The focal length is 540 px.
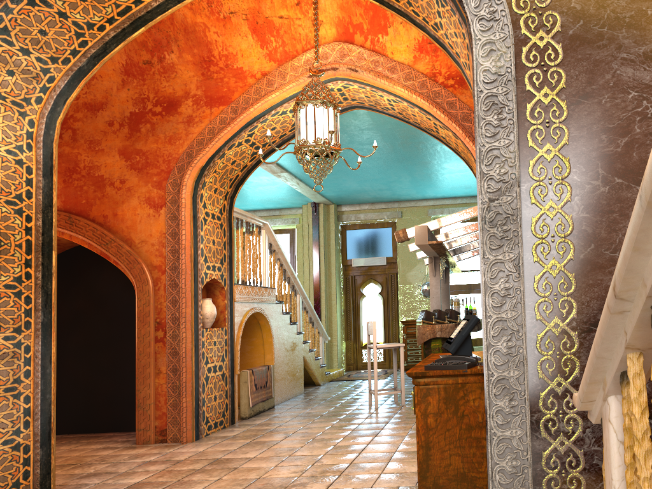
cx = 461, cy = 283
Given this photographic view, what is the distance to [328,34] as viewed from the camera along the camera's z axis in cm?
644

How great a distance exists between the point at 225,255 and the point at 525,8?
18.7ft

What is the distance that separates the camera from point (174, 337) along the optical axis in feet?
21.6

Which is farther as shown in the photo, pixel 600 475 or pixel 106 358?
pixel 106 358

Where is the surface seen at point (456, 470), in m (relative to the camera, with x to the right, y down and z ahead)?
(0.02, 1.12, 3.24)

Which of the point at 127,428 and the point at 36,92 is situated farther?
the point at 127,428

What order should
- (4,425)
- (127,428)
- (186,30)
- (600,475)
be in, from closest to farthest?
(600,475)
(4,425)
(186,30)
(127,428)

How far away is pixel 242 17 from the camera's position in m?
6.35

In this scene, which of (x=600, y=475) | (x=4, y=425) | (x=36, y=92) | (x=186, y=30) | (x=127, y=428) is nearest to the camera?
(x=600, y=475)

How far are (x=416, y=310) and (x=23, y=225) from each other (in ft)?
33.9

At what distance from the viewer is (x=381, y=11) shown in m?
6.30

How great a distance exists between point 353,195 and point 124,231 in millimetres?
7095

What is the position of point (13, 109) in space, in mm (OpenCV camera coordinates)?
(-3445, -1340, 4188)

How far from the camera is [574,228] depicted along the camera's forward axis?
3.19 m

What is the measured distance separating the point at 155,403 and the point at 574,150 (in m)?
5.90

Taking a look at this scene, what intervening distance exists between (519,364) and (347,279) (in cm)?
1196

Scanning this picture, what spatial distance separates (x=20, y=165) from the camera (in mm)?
4258

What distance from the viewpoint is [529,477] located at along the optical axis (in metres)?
3.03

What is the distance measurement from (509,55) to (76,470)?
223 inches

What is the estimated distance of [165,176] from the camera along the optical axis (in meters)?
6.71

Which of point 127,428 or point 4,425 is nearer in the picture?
point 4,425

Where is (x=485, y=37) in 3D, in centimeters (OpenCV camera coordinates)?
(14, -144, 318)

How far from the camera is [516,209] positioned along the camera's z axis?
10.2 feet
